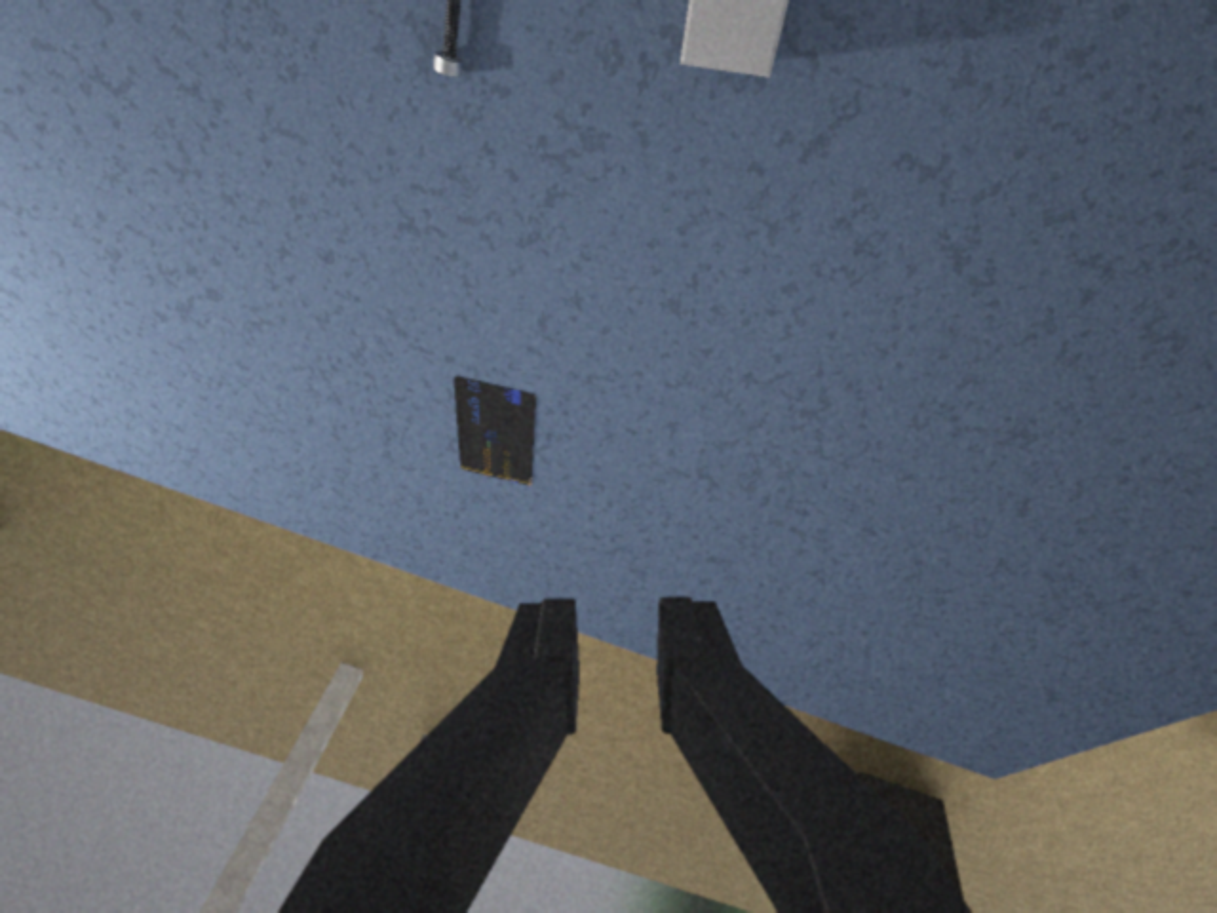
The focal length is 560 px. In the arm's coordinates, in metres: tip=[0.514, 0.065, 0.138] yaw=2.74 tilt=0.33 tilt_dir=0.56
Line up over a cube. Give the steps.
Cube: pixel (733, 35)
Spot straight below the gripper: (700, 227)
Offset right in the image ≈ 0.006 m
Offset up in the image ≈ 0.075 m
Image right, in the arm's axes = (cos(yaw), sin(yaw)) = (cos(2.74), sin(2.74)) = (-0.920, 0.391)
Image up, in the arm's axes = (-sin(yaw), cos(yaw)) = (-0.391, -0.920)
Move = offset right × image right + offset up × image up = 0.006 × (-0.920, 0.391) + 0.075 × (-0.391, -0.920) = (-0.035, -0.067) m
New position = tip + move = (0.514, 0.065) + (-0.035, -0.067) = (0.479, -0.002) m
Distance to move = √((-0.035)² + (-0.067)²) = 0.076 m
Lined up to begin with (within 0.02 m)? 0.076 ≥ 0.02, so no
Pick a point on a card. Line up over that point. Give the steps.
Card: pixel (495, 428)
Spot straight below the gripper: (700, 227)
Offset right in the image ≈ -0.124 m
Offset up in the image ≈ -0.142 m
Image right, in the arm's axes = (cos(yaw), sin(yaw)) = (cos(2.74), sin(2.74)) = (-0.920, 0.391)
Image up, in the arm's axes = (-sin(yaw), cos(yaw)) = (-0.391, -0.920)
Move = offset right × image right + offset up × image up = -0.124 × (-0.920, 0.391) + (-0.142) × (-0.391, -0.920) = (0.170, 0.082) m
New position = tip + move = (0.514, 0.065) + (0.170, 0.082) = (0.684, 0.147) m
Distance to move = √(0.170² + 0.082²) = 0.189 m
Lined up to begin with (within 0.02 m)? 0.189 ≥ 0.02, so no
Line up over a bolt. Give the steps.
Bolt: pixel (447, 56)
Spot straight below the gripper: (700, 227)
Offset right in the image ≈ -0.107 m
Offset up in the image ≈ 0.065 m
Image right, in the arm's axes = (cos(yaw), sin(yaw)) = (cos(2.74), sin(2.74)) = (-0.920, 0.391)
Image up, in the arm's axes = (-sin(yaw), cos(yaw)) = (-0.391, -0.920)
Move = offset right × image right + offset up × image up = -0.107 × (-0.920, 0.391) + 0.065 × (-0.391, -0.920) = (0.073, -0.102) m
New position = tip + move = (0.514, 0.065) + (0.073, -0.102) = (0.587, -0.037) m
Distance to move = √(0.073² + (-0.102)²) = 0.125 m
Lined up to begin with (within 0.02 m)? 0.125 ≥ 0.02, so no
